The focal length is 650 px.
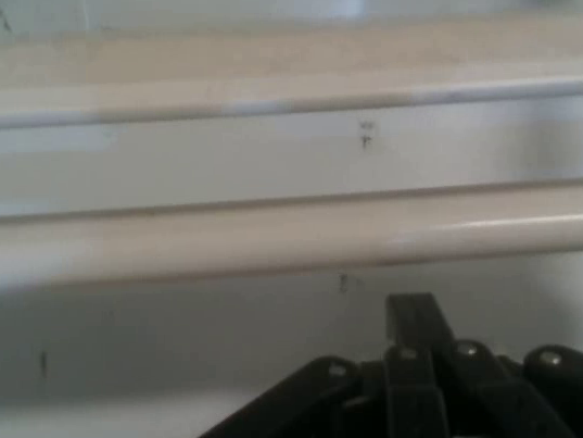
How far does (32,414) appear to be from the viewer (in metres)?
0.268

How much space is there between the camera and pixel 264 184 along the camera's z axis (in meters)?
0.301

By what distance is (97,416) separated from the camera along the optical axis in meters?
0.268

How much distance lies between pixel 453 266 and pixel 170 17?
0.181m

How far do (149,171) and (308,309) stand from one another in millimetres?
97

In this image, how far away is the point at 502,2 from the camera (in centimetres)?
33.4

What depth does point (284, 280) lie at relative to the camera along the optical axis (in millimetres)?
287

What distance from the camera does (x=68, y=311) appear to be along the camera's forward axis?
0.281m

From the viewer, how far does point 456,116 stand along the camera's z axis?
31.4cm

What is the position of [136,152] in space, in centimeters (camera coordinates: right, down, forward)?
(-7.2, -3.1, 30.4)

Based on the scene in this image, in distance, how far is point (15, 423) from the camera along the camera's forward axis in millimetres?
267

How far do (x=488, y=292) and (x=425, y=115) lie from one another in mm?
89

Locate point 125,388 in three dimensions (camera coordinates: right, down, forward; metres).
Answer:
(-0.068, 0.070, 0.271)

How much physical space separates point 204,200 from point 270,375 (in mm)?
83

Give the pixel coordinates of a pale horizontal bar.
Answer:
(273, 243)
